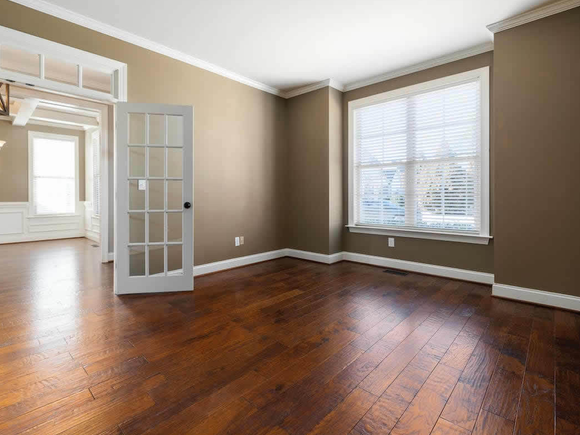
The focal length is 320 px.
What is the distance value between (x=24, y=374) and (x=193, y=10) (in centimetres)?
313

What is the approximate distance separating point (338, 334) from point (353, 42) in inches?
123

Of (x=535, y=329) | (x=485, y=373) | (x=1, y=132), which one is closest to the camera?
(x=485, y=373)

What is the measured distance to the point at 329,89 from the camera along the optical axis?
4.72 metres

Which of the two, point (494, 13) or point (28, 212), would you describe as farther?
point (28, 212)

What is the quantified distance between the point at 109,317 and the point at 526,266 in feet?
12.7

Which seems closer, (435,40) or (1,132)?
(435,40)

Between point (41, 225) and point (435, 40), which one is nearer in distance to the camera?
point (435, 40)

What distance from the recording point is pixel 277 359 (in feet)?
6.52

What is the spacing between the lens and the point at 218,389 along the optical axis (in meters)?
1.66

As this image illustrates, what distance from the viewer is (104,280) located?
380 centimetres

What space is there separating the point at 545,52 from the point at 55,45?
4.51 m

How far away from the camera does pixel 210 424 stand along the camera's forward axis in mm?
1399

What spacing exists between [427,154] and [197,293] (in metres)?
3.29

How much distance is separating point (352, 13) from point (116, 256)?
3373 millimetres

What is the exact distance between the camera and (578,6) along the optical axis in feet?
9.48

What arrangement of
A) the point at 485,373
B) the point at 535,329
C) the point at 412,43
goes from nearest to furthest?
the point at 485,373, the point at 535,329, the point at 412,43

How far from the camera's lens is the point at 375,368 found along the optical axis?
1906 millimetres

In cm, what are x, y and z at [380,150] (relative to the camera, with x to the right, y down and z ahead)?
(129, -96, 460)

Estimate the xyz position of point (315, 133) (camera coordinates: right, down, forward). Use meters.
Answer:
(0.39, -1.30, 4.90)

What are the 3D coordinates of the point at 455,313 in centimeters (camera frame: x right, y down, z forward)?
(145, 84, 285)

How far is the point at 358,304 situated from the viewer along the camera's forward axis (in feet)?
10.0

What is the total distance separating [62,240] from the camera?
7.09 meters
